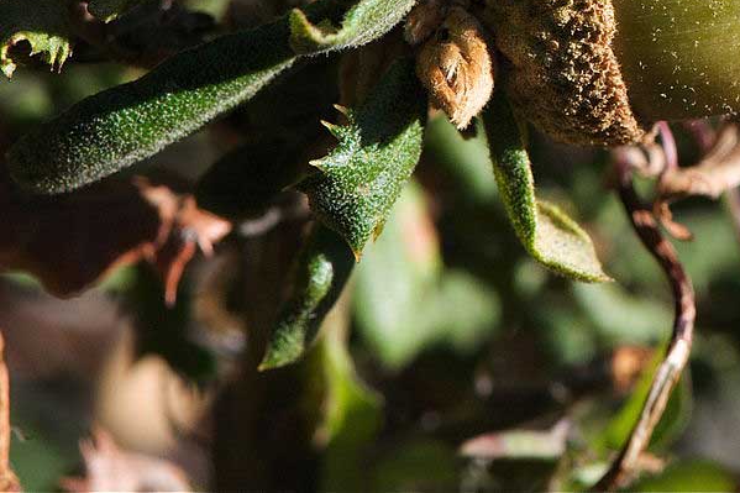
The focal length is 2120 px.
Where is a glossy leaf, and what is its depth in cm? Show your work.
Pixel: (148, 110)
Edges: (15, 179), (287, 41)
Size in pixels = sqrt((287 - 15)^2 + (179 - 41)^2) = 305 px
True size: about 1.6 cm
Distance = focal length * true size / size in pixels = 2120 * 1.6 / 305 = 11.1 cm
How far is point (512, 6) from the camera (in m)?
0.114
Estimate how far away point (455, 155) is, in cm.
16.0
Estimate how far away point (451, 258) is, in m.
0.172
